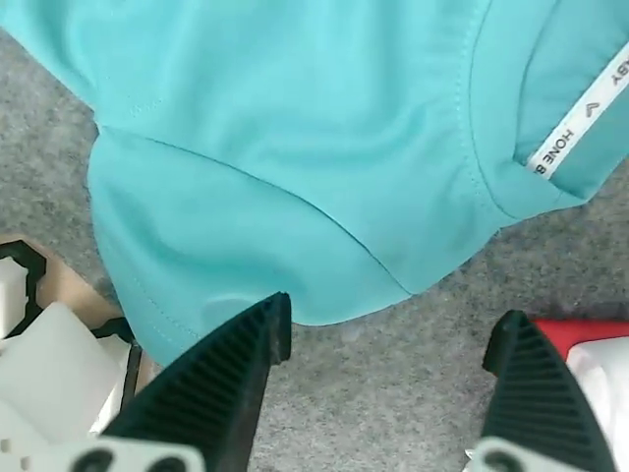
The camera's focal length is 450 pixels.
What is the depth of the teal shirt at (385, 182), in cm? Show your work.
Physical size ≈ 20.2 cm
Opposite edges: (88, 182), (602, 182)
Apparent size = 602 - 88 = 514 px
Depth = focal length * physical size / apparent size = 450 * 20.2 / 514 = 17.7 cm
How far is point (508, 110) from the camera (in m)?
0.17
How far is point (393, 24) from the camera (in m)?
0.15
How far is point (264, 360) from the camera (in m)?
0.12
